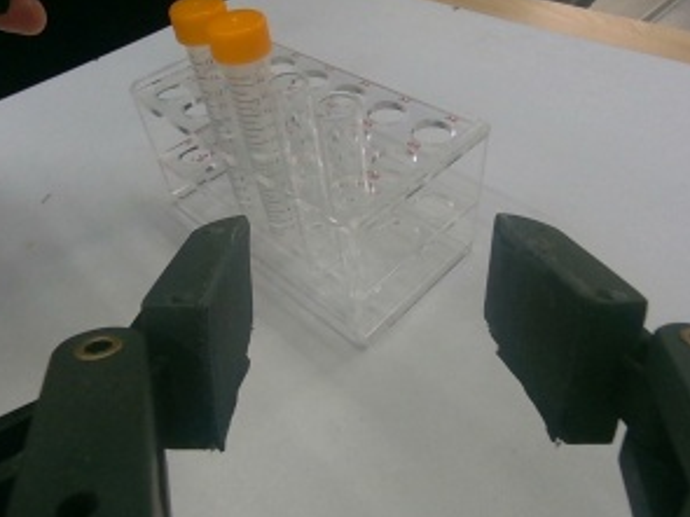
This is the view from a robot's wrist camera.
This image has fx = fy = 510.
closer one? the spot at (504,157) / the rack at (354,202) Going with the rack at (354,202).
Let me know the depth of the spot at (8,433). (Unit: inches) Somewhere near 2.6 in.
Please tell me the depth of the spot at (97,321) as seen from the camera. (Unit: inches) It's about 9.5 in away.
